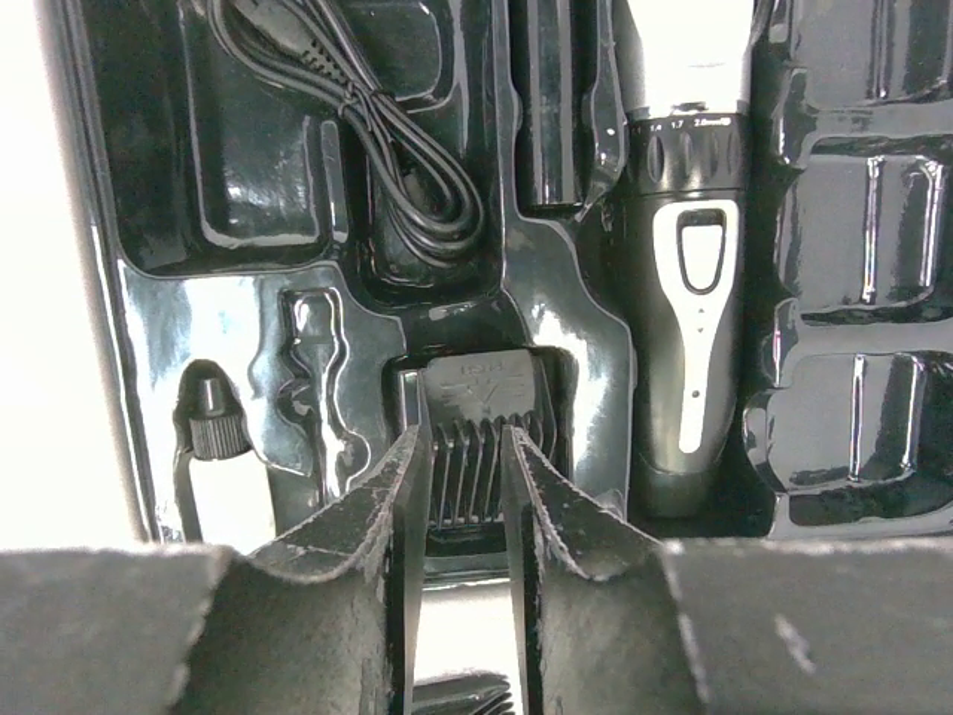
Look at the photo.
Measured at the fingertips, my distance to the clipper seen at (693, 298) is 76 millimeters.
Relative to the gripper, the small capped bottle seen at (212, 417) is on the left.
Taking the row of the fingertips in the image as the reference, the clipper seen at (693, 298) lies above it.
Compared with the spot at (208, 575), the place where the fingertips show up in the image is higher.
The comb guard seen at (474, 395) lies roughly 23 millimeters from the fingertips.
